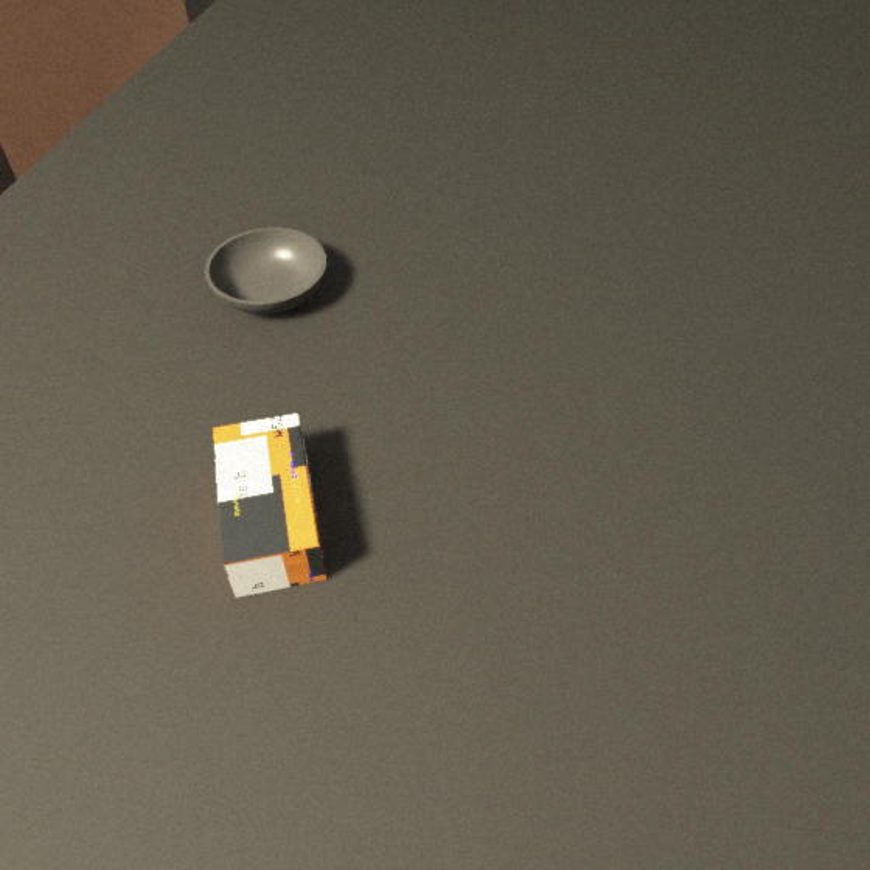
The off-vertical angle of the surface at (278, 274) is 88 deg.
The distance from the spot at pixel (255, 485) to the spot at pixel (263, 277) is 21 cm.
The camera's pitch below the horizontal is 50 deg.
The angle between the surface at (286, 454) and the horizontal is 0 deg.
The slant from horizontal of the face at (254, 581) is 90 deg.
